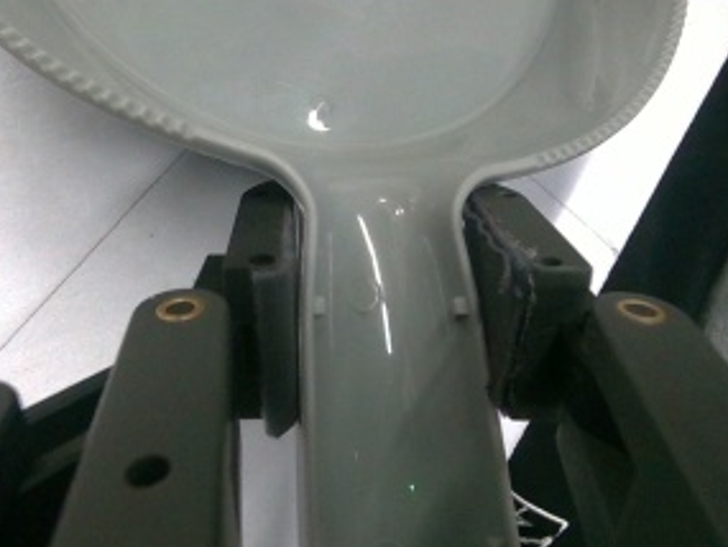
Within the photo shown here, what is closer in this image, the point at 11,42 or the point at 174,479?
the point at 174,479

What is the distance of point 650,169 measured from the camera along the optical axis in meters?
0.169

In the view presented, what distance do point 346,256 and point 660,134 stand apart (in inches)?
5.08

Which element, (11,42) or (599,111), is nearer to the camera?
(11,42)

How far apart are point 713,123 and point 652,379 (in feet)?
0.893

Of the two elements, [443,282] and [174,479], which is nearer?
[174,479]

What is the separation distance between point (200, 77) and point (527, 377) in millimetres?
86

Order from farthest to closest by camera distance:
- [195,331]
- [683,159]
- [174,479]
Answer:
[683,159]
[195,331]
[174,479]

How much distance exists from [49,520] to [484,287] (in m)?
0.068

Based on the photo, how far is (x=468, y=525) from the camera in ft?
0.248

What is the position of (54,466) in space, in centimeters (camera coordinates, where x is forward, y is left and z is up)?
(6.1, 3.5, -2.2)

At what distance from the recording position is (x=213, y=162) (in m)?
0.124

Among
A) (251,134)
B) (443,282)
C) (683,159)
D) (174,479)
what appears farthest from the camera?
(683,159)

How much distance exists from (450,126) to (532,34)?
3.8cm

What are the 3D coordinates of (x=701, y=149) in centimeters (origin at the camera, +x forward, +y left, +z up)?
(27.5, -16.3, 6.0)

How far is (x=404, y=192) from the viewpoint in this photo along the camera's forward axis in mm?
100

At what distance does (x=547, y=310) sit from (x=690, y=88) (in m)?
0.144

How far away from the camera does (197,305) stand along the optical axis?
7.6 cm

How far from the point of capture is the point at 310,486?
77 millimetres

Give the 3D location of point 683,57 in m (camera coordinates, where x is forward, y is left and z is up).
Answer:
(0.182, -0.103, 0.069)

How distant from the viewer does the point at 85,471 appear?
0.164 feet

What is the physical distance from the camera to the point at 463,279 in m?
0.092

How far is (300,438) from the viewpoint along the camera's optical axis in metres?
0.082
